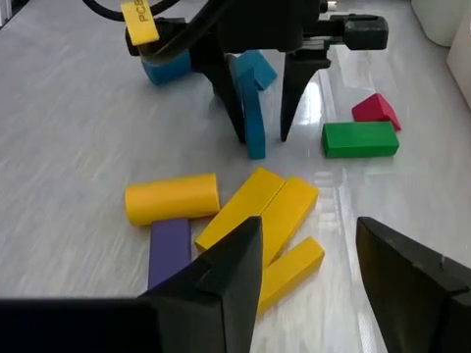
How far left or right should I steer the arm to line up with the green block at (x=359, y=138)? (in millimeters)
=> Right 58 mm
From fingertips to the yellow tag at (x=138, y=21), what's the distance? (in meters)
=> 0.152 m
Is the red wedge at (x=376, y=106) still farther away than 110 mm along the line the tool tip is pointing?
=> Yep
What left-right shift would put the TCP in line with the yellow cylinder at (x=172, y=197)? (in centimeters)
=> Left 8.2 cm
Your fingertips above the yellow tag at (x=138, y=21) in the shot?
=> Nope
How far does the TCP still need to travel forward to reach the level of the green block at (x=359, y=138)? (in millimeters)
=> 166 mm
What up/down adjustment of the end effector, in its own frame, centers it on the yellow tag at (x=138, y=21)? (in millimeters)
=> Up 75 mm
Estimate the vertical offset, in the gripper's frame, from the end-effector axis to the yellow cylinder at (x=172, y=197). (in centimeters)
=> Down 3.3 cm
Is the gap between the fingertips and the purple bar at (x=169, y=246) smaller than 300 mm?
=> Yep
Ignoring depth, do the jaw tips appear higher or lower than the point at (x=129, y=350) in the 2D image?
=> Higher
